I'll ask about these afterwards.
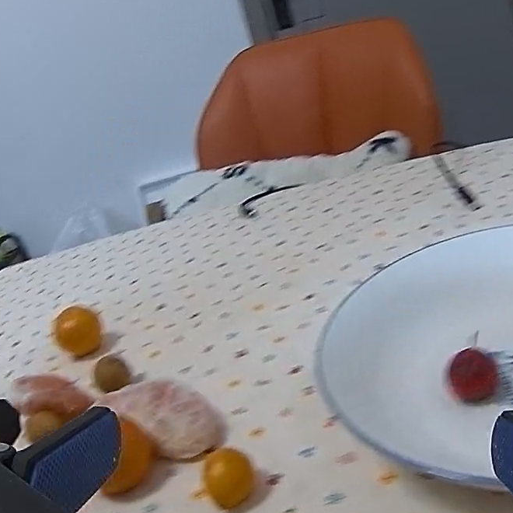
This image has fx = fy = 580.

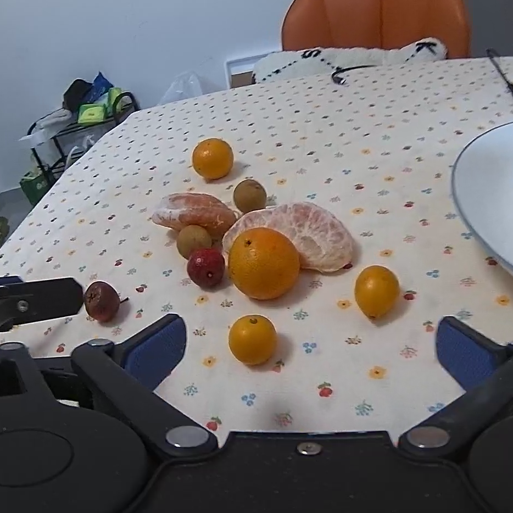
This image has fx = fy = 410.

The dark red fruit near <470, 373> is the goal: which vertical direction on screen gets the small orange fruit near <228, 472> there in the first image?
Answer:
Up
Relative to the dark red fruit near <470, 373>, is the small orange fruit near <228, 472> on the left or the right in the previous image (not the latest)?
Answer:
Left
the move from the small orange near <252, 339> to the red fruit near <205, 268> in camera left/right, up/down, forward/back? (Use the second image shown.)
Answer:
Left by 3.6 cm, up by 2.9 cm, forward by 5.2 cm
